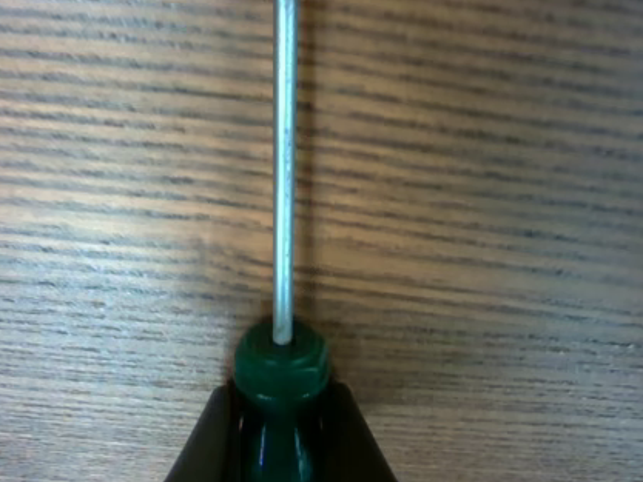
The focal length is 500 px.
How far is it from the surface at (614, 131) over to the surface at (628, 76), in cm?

It comes to 0.8 cm.

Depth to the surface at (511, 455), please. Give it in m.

About 0.107 m.

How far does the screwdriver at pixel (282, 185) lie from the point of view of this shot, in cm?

Close to 7.6 cm.

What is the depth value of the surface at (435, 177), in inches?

Somewhere near 3.1 in.

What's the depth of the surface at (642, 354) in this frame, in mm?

96 mm from the camera.

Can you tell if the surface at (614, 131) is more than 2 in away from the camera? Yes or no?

Yes

